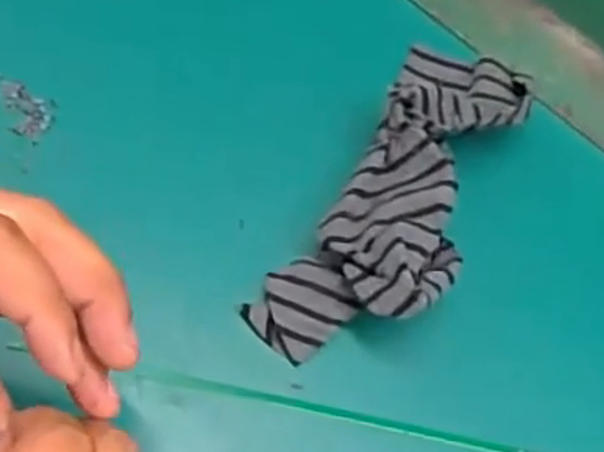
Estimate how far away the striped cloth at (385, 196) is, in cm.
37.9
